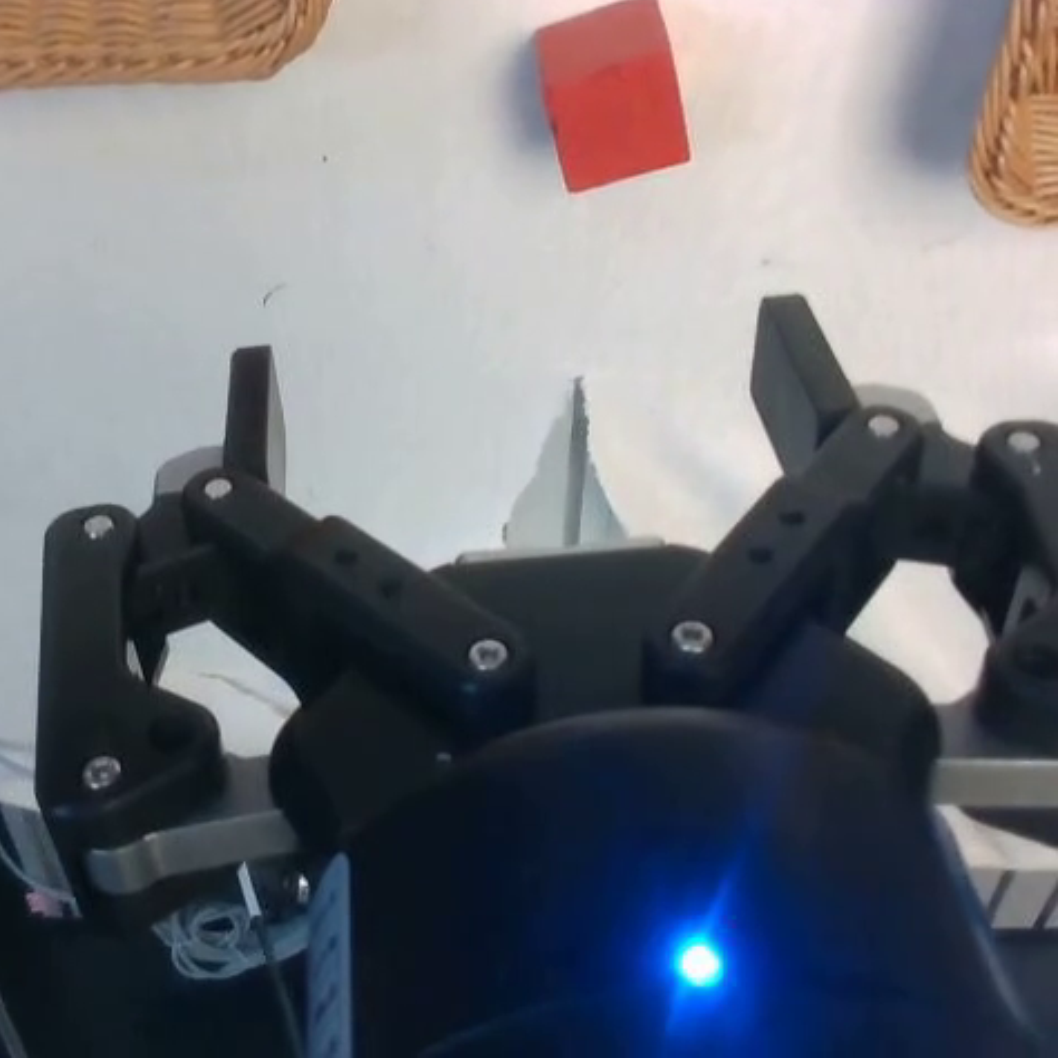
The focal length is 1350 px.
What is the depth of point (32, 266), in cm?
63.5
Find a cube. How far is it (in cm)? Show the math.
Pixel: (608, 65)
Opposite edges: (548, 109), (675, 76)
Size in the image = √((675 − 548)² + (109 − 76)²) = 131 px
True size ≈ 4.7 cm
Distance from the camera = focal length × true size ÷ size in the image = 1350 × 4.7 ÷ 131 = 48.4 cm
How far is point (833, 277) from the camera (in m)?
0.62
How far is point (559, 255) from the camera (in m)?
0.62
